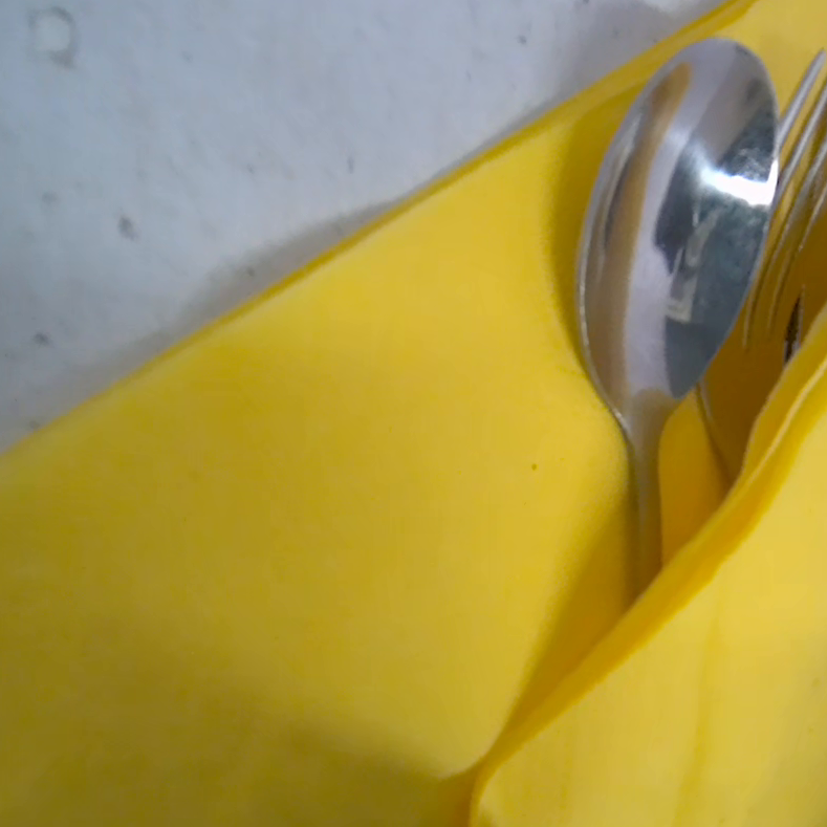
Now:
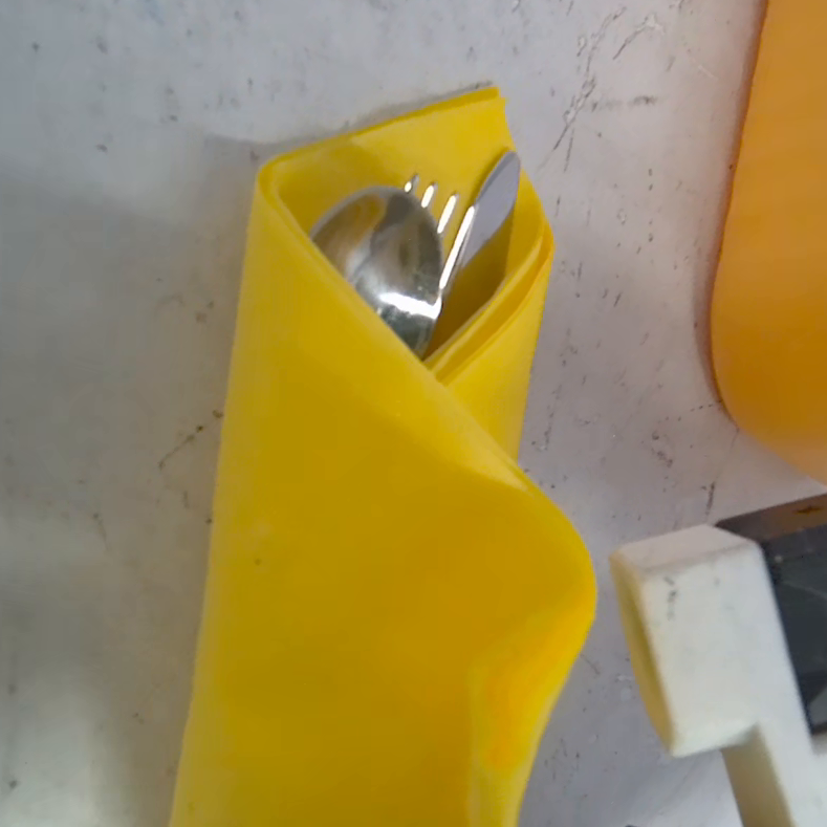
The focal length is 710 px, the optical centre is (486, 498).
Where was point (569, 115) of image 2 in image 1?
out of view
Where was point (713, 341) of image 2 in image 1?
out of view
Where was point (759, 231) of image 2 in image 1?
out of view
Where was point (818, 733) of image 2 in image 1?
out of view
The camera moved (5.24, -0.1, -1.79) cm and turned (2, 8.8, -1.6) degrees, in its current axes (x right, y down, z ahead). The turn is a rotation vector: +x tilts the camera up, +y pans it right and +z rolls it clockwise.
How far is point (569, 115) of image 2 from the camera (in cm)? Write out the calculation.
Same point in image 1: out of view, so can't triangulate
Depth by eye ≈ 18.1 cm
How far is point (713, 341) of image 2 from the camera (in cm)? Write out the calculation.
Same point in image 1: out of view, so can't triangulate
Depth by eye ≈ 22.8 cm
